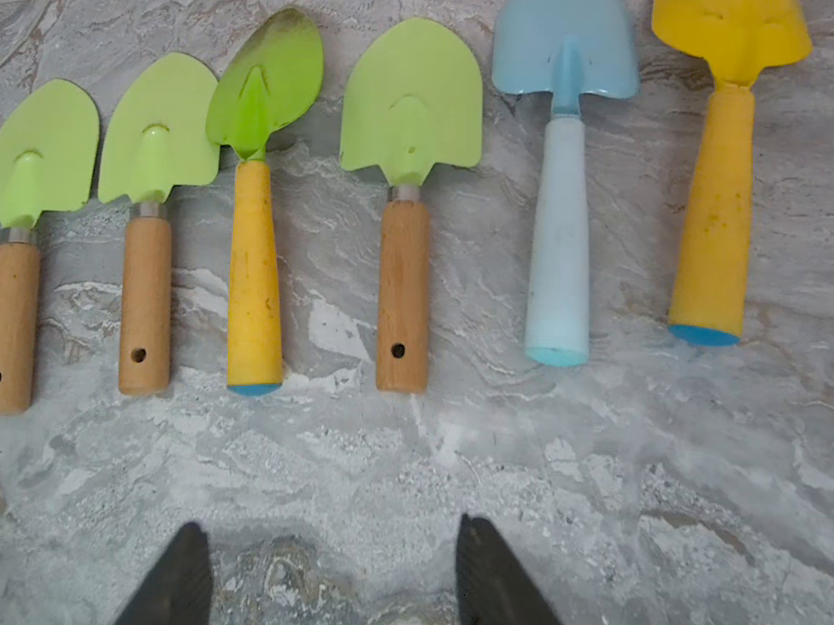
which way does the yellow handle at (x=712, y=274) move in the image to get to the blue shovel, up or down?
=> up
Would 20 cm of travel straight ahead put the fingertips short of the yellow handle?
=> no
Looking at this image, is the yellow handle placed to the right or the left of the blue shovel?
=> right
